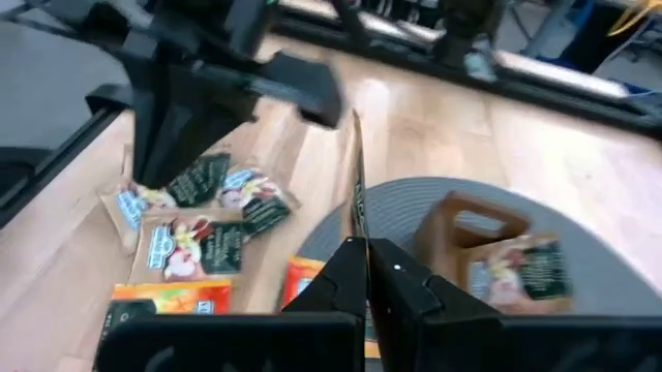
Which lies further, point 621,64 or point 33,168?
point 621,64

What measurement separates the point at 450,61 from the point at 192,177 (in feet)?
1.35

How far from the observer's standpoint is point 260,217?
27.9 centimetres

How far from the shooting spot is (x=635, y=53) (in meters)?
2.96

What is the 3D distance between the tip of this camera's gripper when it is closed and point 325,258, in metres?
0.17

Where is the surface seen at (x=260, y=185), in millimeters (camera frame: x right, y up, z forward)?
(-65, 3, 300)

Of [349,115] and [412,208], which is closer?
[412,208]

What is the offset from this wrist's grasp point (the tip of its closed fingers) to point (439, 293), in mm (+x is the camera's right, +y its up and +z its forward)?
(10, -2, -42)

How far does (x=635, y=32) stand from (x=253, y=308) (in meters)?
2.31

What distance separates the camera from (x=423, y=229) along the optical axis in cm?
28.6

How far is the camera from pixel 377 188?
336mm

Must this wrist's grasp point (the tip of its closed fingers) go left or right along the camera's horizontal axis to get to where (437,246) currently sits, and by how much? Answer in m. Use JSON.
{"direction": "right", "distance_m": 0.065}

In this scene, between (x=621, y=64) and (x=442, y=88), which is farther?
(x=621, y=64)

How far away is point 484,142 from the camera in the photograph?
16.90 inches

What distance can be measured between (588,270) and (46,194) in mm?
478

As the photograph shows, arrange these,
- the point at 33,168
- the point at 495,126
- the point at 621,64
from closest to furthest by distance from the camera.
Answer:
1. the point at 33,168
2. the point at 495,126
3. the point at 621,64

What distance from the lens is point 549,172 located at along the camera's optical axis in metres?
0.41

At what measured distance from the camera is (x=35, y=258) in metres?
0.23

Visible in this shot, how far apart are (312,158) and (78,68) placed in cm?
27.5

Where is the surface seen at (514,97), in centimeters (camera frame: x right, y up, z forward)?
(28.0, 14.1, 51.9)

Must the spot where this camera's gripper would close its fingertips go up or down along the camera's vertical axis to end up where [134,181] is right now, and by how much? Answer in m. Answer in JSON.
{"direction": "up", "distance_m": 0.023}

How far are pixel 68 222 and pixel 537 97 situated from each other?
60.0 centimetres

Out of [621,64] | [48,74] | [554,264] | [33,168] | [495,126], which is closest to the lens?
[554,264]

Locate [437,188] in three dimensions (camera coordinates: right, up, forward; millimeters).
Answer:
(108, 0, 354)

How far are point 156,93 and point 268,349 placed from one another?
0.643 ft

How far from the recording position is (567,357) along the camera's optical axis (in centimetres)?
3.7

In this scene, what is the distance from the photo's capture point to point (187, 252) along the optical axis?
0.815ft
